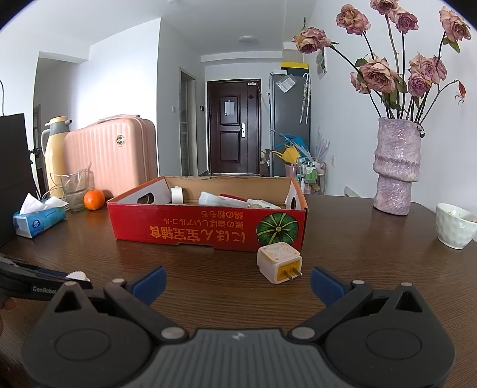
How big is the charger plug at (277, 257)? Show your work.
Physical size ≈ 5.0 cm
Edge pixels: (273, 243), (286, 281)
Size in the image = sqrt((286 - 273)^2 + (281 - 243)^2) = 40 px
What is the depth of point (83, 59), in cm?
215.6
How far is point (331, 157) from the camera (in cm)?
179.2
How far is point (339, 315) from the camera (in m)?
0.06
